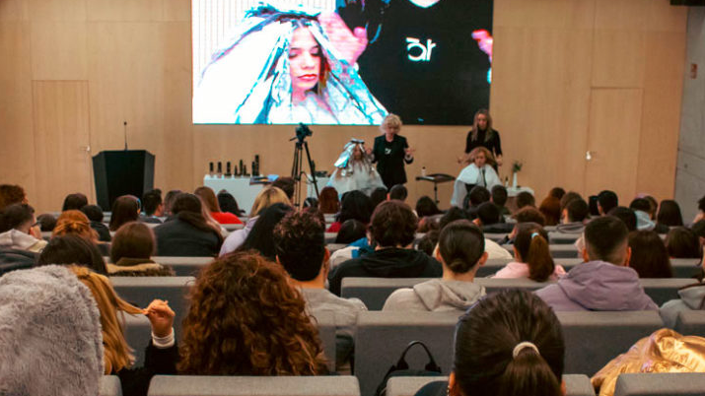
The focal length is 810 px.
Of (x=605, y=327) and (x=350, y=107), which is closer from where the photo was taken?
(x=605, y=327)

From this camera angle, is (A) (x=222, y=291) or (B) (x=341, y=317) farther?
(B) (x=341, y=317)

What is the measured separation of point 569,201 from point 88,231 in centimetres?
383

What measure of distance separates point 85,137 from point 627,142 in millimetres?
7428

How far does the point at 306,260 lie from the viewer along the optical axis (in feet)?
12.0

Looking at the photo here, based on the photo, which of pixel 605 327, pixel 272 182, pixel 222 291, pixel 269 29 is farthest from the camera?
pixel 269 29

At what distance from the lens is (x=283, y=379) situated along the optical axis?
242cm

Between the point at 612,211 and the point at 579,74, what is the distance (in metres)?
5.42

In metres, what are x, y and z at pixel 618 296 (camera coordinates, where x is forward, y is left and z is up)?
(3.57, -1.17, -0.43)

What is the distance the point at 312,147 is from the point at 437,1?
2.55 meters

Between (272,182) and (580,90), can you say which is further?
(580,90)

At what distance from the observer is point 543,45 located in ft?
35.8

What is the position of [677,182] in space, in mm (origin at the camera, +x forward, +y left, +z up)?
(11314, -4579, 217)

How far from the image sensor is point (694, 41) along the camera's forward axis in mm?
10751

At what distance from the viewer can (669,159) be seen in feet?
37.2

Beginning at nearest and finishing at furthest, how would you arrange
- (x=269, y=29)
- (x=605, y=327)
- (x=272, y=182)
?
(x=605, y=327)
(x=272, y=182)
(x=269, y=29)

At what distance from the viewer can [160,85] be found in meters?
10.8

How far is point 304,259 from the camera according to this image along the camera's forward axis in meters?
3.65

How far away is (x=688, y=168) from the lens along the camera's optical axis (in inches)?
432

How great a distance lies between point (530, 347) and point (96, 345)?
2.46ft

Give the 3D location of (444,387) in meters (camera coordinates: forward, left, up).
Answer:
(2.04, -0.23, -0.47)

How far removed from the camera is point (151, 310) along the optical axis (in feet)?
8.16

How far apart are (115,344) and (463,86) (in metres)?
8.76
